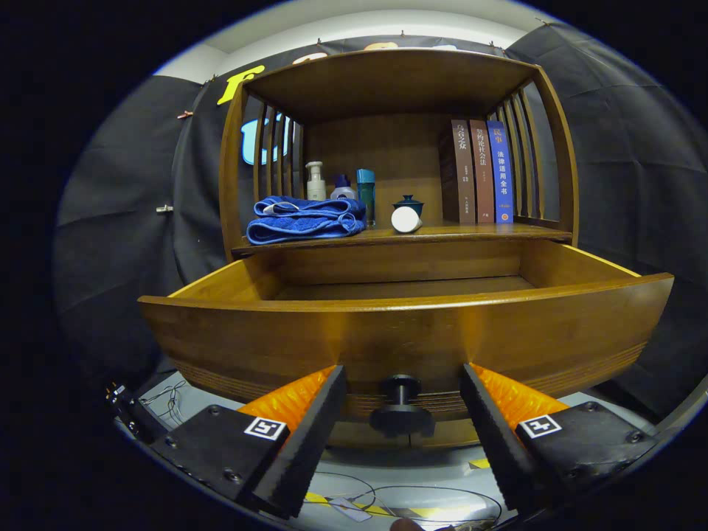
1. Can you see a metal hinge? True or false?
False.
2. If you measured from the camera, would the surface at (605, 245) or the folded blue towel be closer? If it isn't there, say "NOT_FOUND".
The folded blue towel, it seems.
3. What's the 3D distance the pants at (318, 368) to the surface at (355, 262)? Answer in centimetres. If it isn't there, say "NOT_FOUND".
NOT_FOUND
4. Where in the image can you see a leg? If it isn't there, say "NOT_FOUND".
NOT_FOUND
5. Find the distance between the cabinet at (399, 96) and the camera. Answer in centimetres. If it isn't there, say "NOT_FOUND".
Depth: 43.4 cm.
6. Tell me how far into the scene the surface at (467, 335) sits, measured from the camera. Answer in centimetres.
12.8 cm from the camera.
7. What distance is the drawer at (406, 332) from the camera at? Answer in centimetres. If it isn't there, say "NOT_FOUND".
The camera is 13.5 cm from the drawer at (406, 332).
